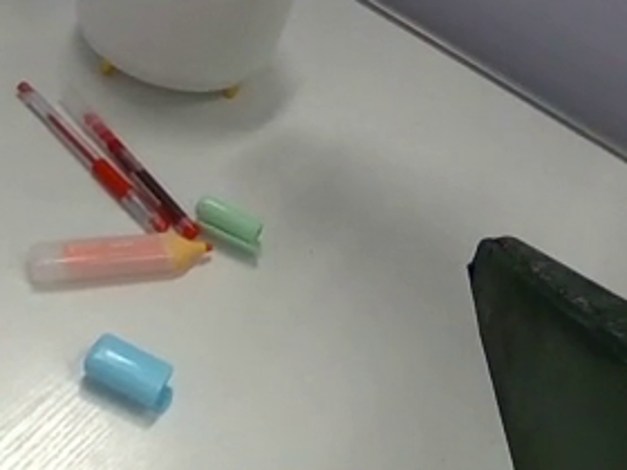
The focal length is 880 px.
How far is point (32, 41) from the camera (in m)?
0.611
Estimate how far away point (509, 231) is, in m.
0.596
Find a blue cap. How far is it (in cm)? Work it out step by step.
Location: (126, 370)
Edge pixels: (88, 352), (170, 393)
Span in pixels = sqrt((170 - 88)^2 + (393 - 352)^2) = 92 px
Physical span: about 4.4 cm
Distance from the camera = focal length * physical span / span in pixels = 880 * 4.4 / 92 = 42.1 cm
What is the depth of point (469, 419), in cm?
47.1
